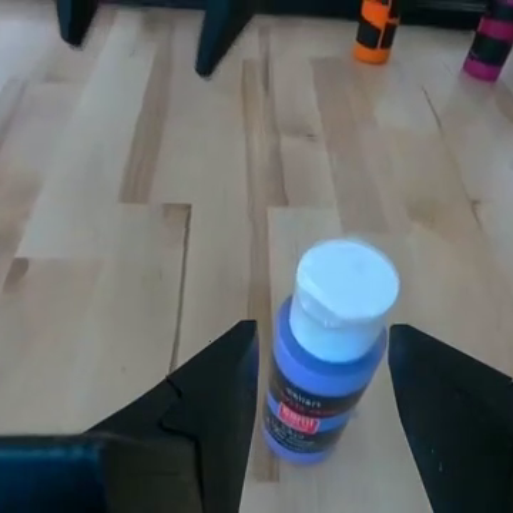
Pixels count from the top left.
To move the white cap near x=346, y=280 off the picture by the shortest route, should it be slid right or left?
A: right
B: left
A: right

If this photo were rotated 180 degrees, would the white cap near x=346, y=280 end up left of centre?
A: yes
B: no
A: yes

